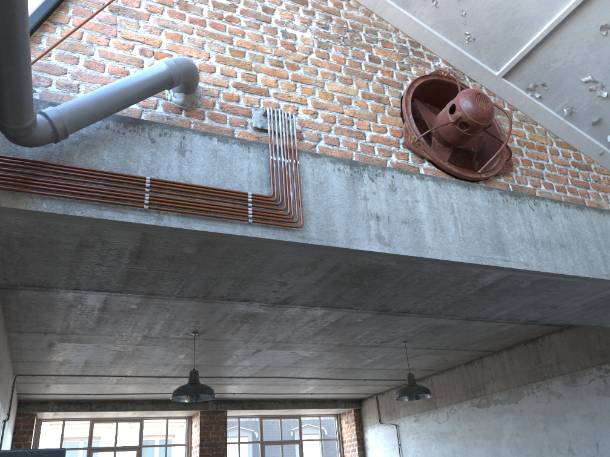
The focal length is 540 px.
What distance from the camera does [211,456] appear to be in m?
10.3

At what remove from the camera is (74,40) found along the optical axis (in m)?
3.25

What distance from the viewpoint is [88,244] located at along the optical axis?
2973mm

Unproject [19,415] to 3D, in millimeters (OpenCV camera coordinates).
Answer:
(-4952, 3249, 9343)

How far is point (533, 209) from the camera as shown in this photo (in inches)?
164

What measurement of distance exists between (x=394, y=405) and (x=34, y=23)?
31.7ft

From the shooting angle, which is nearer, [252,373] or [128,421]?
[252,373]

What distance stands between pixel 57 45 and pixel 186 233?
140 cm

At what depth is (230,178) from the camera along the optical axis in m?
3.15

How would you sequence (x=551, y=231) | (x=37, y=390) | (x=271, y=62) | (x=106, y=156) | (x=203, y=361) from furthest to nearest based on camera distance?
(x=37, y=390), (x=203, y=361), (x=551, y=231), (x=271, y=62), (x=106, y=156)

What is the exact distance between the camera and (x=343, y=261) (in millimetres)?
3452

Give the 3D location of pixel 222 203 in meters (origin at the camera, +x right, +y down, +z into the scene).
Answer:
(-0.47, -0.14, 3.05)

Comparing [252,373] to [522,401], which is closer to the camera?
[522,401]

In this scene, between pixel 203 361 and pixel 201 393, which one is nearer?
pixel 201 393

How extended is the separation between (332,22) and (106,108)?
225 cm

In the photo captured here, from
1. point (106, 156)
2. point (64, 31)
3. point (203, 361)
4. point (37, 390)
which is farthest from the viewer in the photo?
point (37, 390)

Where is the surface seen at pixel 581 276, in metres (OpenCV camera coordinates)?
(2.10, 0.37, 4.06)

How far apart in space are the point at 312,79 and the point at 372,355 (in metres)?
5.19

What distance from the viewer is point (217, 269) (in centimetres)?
342

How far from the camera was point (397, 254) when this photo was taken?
3415 mm

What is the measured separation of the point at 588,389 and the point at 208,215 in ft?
20.2

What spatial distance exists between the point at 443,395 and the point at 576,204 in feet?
19.6

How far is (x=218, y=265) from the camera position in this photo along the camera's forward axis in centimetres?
337
